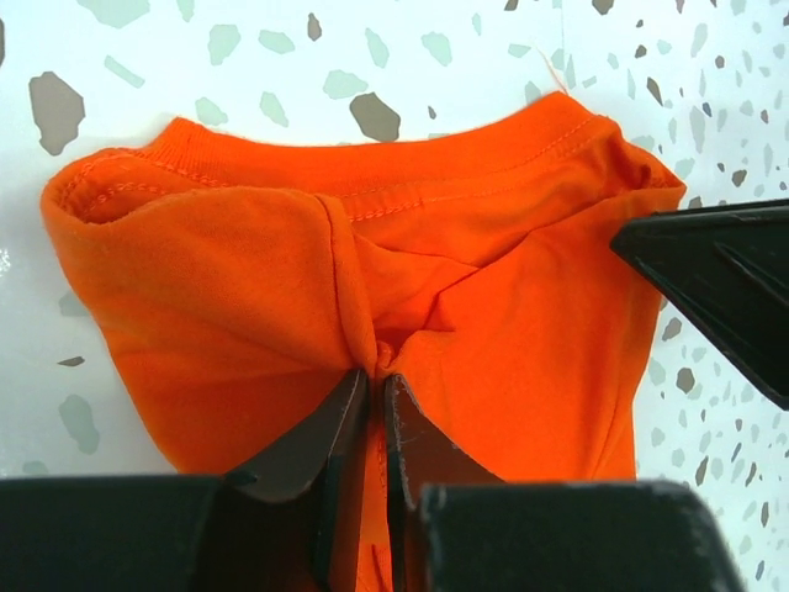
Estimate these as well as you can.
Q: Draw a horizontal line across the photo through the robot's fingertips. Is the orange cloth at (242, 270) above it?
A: yep
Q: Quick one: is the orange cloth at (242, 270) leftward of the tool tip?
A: yep
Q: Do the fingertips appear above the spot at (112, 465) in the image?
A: yep
